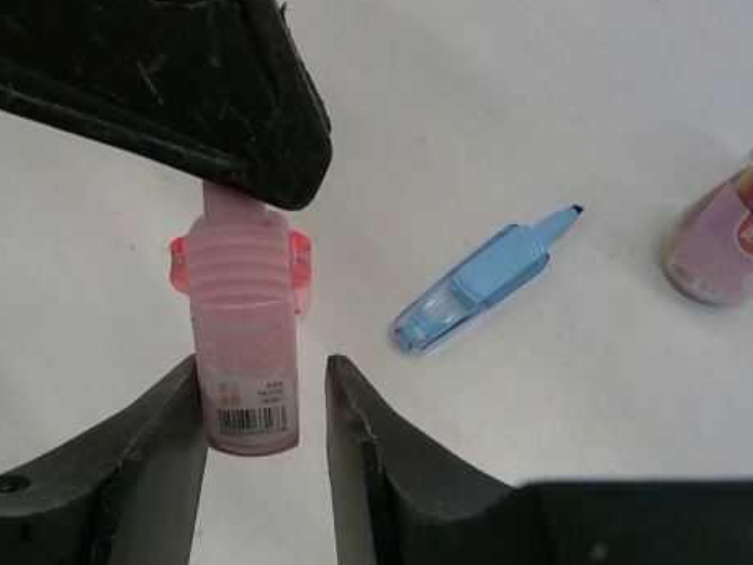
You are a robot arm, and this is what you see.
Prompt: the blue pen at (514,256) how wide
(in mm)
Response: 25 millimeters

Prompt: Camera distance of the blue pen at (514,256) in mm?
Response: 304 millimeters

Prompt: need distance the pink highlighter at (241,266) to the blue pen at (514,256)
(in mm)
Response: 219 millimeters

Prompt: Please tell me the depth of the pink highlighter at (241,266) as seen from the camera. (in mm)
Response: 118 millimeters

